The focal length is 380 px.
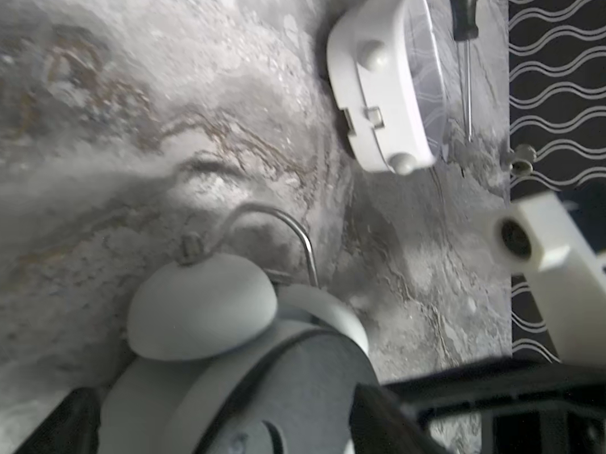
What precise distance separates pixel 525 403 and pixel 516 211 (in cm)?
8.2

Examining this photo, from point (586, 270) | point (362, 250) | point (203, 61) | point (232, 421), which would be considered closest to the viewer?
point (232, 421)

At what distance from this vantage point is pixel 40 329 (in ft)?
0.342

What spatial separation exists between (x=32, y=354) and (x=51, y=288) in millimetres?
19

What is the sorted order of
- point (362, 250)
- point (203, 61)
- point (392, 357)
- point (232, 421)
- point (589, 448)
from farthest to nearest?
point (392, 357), point (362, 250), point (589, 448), point (203, 61), point (232, 421)

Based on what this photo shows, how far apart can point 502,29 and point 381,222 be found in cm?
48.4

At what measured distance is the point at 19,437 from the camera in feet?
0.334

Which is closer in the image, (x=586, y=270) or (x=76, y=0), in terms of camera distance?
(x=76, y=0)

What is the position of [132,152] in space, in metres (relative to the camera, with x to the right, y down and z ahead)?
(-0.061, -0.025, 0.126)

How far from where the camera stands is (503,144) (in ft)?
2.024

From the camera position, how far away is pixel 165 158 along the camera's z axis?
0.138m

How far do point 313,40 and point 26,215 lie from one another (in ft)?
0.578

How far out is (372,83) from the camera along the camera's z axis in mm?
200

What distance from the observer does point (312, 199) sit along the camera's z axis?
0.724 feet

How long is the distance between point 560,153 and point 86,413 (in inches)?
29.10

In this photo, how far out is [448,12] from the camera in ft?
1.356

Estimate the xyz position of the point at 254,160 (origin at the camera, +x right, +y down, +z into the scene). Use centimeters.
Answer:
(-2.4, -3.0, 18.0)

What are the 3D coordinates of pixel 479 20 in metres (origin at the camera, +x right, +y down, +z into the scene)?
(0.212, -0.242, 0.506)

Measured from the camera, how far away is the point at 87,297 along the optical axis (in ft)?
0.380

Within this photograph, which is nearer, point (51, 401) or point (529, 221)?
point (51, 401)

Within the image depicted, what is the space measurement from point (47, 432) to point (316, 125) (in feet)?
0.616

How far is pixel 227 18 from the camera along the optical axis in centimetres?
16.2

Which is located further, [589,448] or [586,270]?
[586,270]
